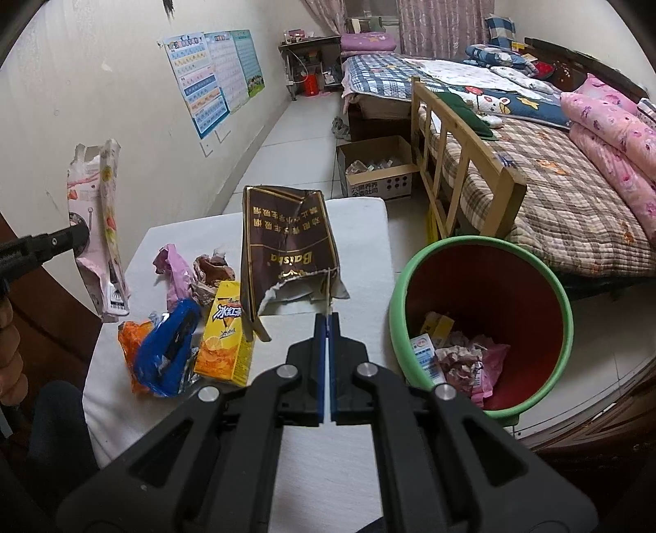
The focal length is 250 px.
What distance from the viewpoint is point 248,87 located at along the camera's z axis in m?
1.494

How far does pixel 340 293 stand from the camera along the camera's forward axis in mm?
127

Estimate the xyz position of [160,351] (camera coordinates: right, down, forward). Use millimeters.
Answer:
(-195, 111, 235)

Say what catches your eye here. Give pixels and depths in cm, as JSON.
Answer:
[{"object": "crushed brown box", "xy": [287, 249], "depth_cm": 13.0}, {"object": "pink wrapper", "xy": [176, 271], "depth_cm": 33.8}, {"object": "yellow juice carton", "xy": [225, 340], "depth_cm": 26.2}, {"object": "blue wrapper", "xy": [167, 353], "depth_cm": 23.8}, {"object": "wooden bed rail", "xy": [463, 164], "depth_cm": 47.6}, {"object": "orange wrapper", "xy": [131, 340], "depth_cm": 25.3}]

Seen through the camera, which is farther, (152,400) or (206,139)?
(206,139)

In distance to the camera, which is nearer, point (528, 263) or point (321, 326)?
point (321, 326)

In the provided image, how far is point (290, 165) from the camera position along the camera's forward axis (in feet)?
4.755

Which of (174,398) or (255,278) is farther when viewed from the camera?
(174,398)

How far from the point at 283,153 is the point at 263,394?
1.697 m

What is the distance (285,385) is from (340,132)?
1.725 meters

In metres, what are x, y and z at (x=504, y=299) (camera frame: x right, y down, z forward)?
(0.278, 0.067, 0.322)

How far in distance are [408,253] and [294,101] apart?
2433 millimetres

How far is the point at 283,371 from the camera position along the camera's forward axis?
0.252 ft

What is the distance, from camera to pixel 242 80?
4.529 feet

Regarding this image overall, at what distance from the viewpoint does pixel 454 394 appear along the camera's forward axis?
61 millimetres

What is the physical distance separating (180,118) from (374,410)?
125.1 cm

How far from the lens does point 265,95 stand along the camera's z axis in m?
1.799

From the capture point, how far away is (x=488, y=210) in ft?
1.283
